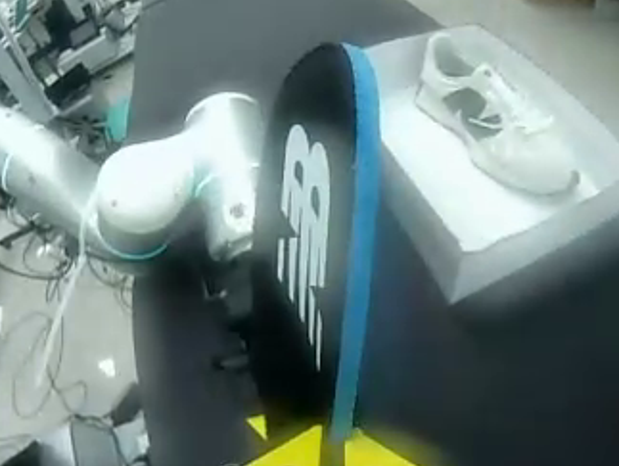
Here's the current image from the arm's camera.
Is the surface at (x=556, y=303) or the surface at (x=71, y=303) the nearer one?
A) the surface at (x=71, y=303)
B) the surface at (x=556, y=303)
B
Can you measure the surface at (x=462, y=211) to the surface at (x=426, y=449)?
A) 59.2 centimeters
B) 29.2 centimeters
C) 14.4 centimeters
B
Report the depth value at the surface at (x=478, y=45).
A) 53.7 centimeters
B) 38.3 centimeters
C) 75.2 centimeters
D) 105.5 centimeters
A
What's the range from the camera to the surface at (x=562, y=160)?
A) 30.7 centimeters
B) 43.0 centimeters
B
